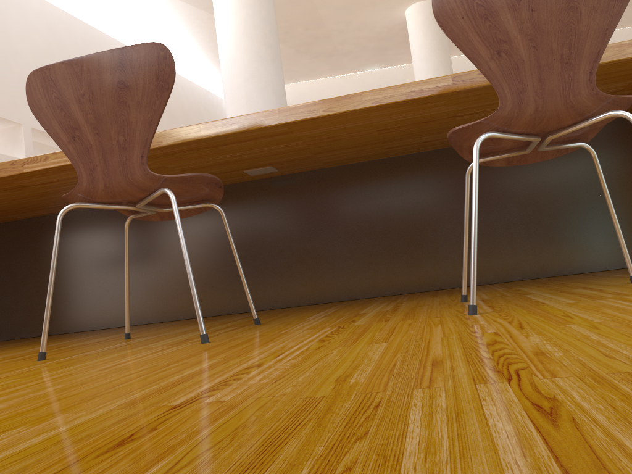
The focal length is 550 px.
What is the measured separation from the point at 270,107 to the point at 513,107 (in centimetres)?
266

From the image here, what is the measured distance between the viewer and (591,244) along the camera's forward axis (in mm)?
2051

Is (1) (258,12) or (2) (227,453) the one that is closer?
(2) (227,453)

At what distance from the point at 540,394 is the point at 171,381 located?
1.53 feet

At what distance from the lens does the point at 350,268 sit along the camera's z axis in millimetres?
2242

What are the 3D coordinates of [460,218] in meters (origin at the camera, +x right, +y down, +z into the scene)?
(0.57, -0.07, 2.16)

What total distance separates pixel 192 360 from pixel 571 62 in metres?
0.91

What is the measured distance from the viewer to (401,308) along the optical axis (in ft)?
4.76

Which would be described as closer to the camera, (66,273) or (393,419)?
(393,419)

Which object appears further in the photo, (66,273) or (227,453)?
(66,273)

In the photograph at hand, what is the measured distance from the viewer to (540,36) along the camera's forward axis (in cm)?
107

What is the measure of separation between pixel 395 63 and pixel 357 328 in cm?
722

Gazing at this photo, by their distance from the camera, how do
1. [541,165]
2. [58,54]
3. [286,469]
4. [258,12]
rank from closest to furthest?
[286,469] → [541,165] → [258,12] → [58,54]

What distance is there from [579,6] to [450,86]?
17.5 inches

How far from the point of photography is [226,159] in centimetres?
191

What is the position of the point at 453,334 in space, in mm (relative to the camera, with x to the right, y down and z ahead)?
(206, 146, 822)

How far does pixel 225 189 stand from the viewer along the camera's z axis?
7.79ft

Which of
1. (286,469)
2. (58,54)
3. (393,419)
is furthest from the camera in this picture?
(58,54)

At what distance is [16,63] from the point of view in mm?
3972

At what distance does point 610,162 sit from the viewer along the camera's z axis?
2.05m

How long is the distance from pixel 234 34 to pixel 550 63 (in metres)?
2.91

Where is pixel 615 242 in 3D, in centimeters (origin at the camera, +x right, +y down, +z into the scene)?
(111, 2, 203)

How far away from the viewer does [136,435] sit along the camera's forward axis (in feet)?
1.47
